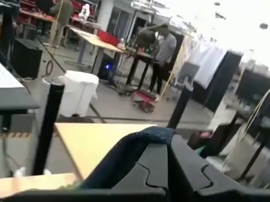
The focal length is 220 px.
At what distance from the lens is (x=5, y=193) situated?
74.7cm

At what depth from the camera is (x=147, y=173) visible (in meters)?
0.07

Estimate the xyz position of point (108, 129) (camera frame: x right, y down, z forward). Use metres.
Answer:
(-0.175, 0.196, 1.488)

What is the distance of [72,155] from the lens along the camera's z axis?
3.535 ft

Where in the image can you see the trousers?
(140,138)

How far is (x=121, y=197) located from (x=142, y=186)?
2.5cm

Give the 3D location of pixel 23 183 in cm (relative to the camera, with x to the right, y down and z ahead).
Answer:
(-41.6, 30.8, 81.4)

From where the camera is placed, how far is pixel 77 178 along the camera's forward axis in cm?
94.2

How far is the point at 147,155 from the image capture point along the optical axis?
0.259ft

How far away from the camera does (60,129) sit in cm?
126.7

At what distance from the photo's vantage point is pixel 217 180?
0.06m

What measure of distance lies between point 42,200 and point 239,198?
34mm

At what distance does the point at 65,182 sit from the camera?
2.936 ft
